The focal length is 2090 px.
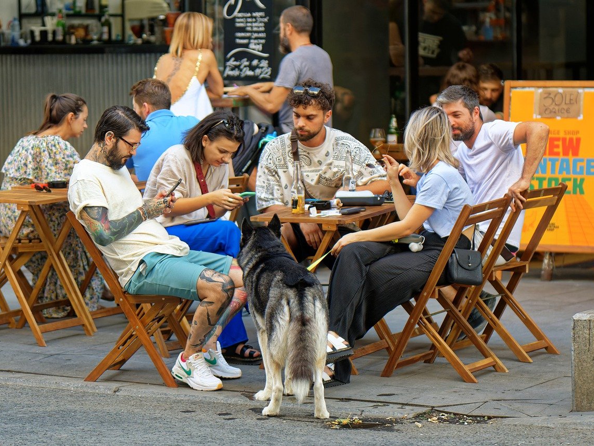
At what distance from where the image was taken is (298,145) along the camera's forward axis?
1253 cm

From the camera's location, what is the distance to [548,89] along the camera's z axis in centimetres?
1655

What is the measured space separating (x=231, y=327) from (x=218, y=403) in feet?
6.07

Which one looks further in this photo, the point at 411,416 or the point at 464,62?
the point at 464,62

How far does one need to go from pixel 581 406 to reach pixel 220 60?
383 inches

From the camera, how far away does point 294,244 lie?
1256 cm

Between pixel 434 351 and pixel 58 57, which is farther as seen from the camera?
pixel 58 57

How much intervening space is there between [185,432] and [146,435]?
187 mm

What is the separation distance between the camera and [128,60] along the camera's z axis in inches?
814

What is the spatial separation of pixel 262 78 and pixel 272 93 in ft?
5.30

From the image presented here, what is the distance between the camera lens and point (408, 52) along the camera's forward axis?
2062 cm

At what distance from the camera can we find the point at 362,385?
35.6 ft

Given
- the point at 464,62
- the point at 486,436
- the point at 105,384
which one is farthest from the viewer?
the point at 464,62

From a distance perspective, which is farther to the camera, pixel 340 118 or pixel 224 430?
pixel 340 118

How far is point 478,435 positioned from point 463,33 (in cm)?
1274

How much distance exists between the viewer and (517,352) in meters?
11.7

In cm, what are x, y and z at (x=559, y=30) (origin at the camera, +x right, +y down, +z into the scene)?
(278, -204, 2217)

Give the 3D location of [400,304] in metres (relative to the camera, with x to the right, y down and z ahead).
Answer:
(0.54, 0.42, 10.90)

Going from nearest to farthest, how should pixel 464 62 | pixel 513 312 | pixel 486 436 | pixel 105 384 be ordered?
pixel 486 436
pixel 105 384
pixel 513 312
pixel 464 62

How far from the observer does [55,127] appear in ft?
47.0

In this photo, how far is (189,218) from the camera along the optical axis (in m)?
12.2

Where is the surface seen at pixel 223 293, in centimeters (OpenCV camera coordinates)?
(-37, 36, 1067)

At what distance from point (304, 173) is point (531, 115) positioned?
4.50 metres
